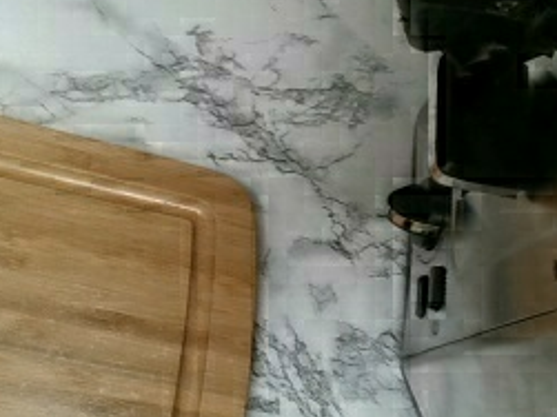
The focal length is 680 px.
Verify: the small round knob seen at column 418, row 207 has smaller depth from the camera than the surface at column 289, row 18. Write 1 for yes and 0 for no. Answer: 1
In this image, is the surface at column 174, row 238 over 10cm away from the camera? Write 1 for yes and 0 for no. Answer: 1
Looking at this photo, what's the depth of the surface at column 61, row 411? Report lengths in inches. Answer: About 10in
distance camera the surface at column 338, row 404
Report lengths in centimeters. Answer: About 28cm
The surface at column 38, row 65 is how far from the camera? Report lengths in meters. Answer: About 0.31m
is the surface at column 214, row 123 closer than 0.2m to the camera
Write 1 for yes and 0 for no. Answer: 0
